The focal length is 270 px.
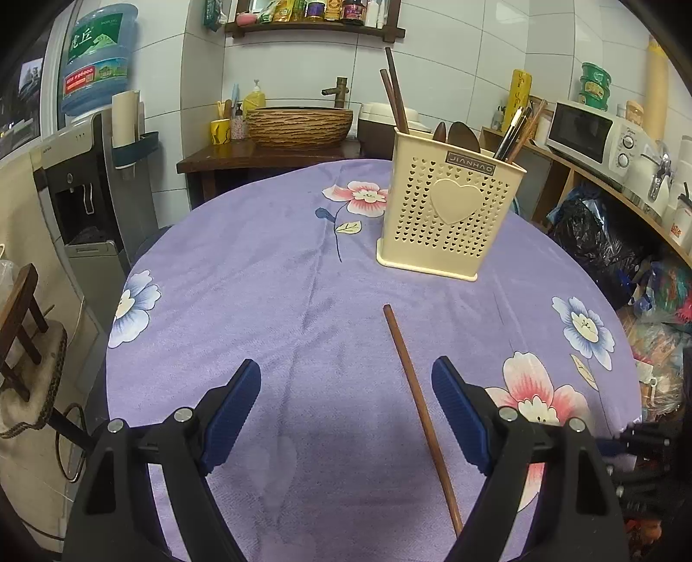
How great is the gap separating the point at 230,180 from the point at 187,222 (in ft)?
1.913

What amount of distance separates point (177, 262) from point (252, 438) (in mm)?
229

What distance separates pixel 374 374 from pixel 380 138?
2.318 ft

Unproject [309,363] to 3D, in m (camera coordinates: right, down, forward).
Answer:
(-0.029, 0.057, 0.200)

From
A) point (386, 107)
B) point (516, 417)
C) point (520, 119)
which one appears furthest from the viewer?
point (386, 107)

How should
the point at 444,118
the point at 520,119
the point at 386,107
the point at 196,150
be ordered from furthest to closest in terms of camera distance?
the point at 444,118 > the point at 196,150 > the point at 386,107 > the point at 520,119

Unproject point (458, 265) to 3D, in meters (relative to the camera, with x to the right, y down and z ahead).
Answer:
(0.134, -0.030, 0.298)

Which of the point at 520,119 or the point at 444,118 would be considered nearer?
the point at 520,119

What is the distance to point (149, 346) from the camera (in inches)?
7.22

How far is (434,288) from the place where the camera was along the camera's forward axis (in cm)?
28.7

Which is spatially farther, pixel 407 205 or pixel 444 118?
pixel 444 118

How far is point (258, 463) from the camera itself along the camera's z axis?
5.36 inches

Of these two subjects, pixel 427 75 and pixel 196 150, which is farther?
pixel 427 75

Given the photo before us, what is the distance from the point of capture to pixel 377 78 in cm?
89.3

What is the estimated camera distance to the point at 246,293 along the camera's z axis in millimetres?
248

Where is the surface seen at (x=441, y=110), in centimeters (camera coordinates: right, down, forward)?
(45.4, -85.9, 99.7)

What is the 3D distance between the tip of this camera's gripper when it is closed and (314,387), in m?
0.070

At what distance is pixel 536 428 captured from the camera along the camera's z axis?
0.063 m

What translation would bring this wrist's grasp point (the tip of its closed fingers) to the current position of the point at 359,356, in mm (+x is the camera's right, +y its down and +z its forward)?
(10, 19, 79)

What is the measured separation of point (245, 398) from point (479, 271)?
1.069 feet

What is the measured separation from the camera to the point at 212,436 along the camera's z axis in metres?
0.065

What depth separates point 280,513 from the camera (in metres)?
0.113

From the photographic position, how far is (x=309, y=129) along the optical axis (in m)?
0.693

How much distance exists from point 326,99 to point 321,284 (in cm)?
107.8

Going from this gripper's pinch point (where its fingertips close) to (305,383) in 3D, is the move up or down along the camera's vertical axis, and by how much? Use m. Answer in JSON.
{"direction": "down", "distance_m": 0.034}

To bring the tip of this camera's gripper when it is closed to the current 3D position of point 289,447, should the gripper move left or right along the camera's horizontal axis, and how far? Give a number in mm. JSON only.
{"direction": "left", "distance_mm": 37}

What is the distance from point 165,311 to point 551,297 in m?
0.485
